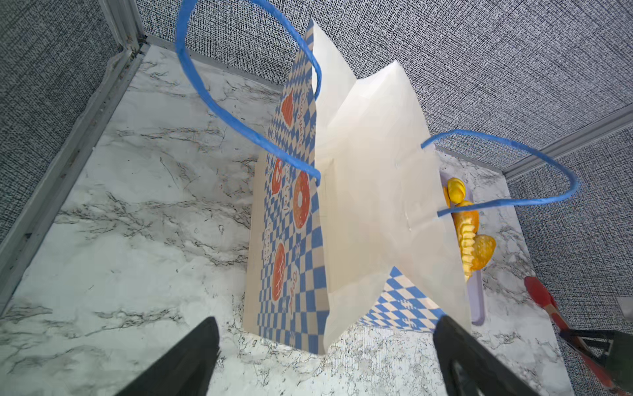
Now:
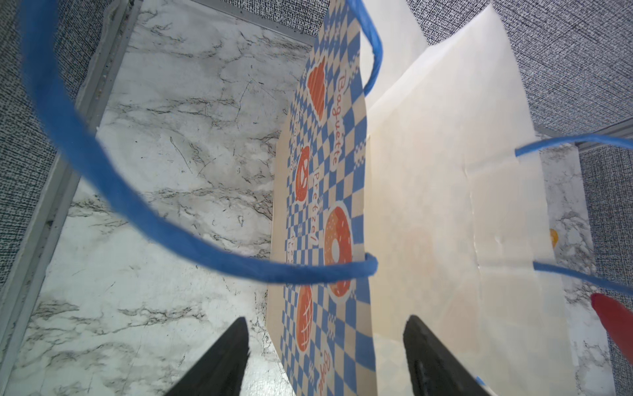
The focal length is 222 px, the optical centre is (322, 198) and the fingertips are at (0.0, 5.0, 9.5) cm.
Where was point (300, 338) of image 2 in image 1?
[275, 292]
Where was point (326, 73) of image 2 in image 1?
[293, 96]
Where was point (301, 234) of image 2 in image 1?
[276, 216]
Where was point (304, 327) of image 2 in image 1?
[278, 282]
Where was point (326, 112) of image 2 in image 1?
[294, 119]
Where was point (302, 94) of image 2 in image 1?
[277, 118]
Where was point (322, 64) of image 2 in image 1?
[291, 93]
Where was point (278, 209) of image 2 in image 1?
[256, 215]
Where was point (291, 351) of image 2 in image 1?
[267, 312]
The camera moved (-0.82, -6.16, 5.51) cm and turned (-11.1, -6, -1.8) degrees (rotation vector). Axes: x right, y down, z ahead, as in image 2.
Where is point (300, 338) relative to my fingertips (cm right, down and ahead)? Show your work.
In image 1: (275, 292)
Lens distortion: small
With the camera's turn undone = (275, 292) rotated by (11.1, 6, 1.8) degrees = (299, 242)
Disparity in y = 242 - 338 = -96 px
Pixels from centre = 242 - 198 = 44 px
Depth = (focal length * move down - pixels from centre * move ahead) / disparity = (222 * (-6.16) - 44 * 5.51) / (-96) = (-1367.52 - 242.44) / (-96) = -1609.96 / (-96) = 16.8 cm
Right of the camera: about -1.7 cm
Down from the camera: about 9.9 cm
From the fingertips = (right, down, depth) - fingertips = (-1.7, 9.9, 16.8) - (0.0, 5.0, 9.5) = (-1.7, 4.9, 7.3) cm
Between the fingers? no
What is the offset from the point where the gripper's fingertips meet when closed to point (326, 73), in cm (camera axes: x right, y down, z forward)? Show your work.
In image 1: (293, 96)
Lens distortion: small, but non-square pixels can throw off triangulation
Estimated depth: about 15.1 cm
Right of the camera: about 0.3 cm
Down from the camera: about -8.0 cm
From the fingertips = (right, down, depth) - fingertips = (0.3, -8.0, 15.1) - (0.0, 5.0, 9.5) = (0.3, -13.0, 5.6) cm
Between the fingers? no
